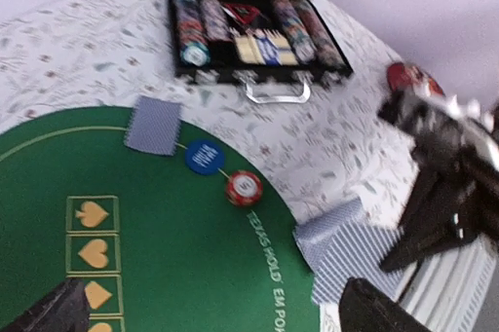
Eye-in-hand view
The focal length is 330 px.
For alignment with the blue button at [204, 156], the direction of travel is left.
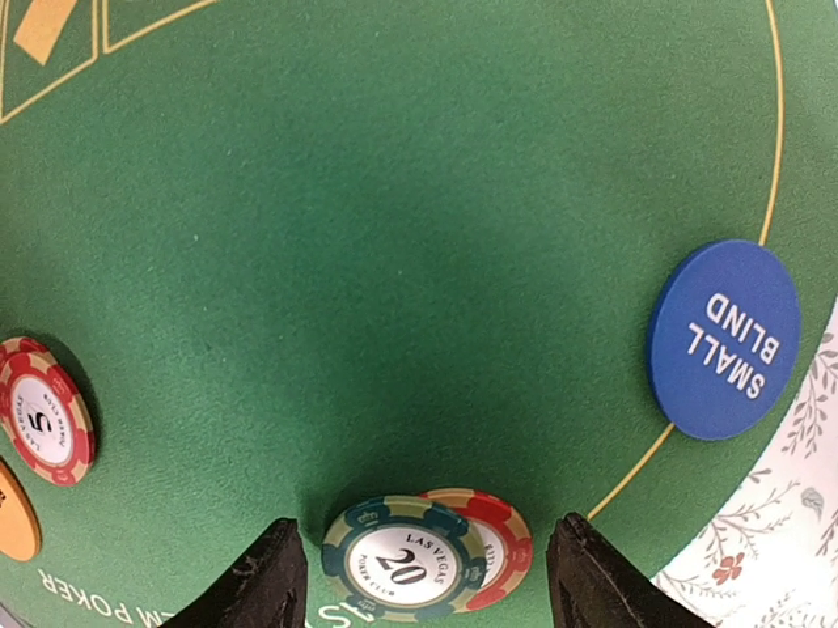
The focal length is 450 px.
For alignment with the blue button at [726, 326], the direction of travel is right.
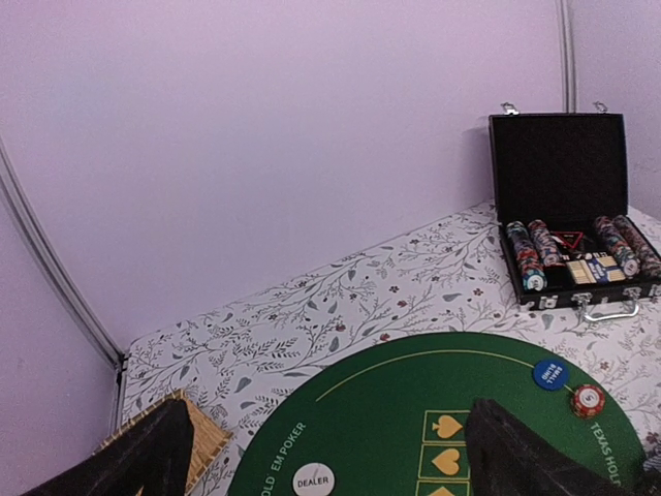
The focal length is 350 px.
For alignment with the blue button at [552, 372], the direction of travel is right.
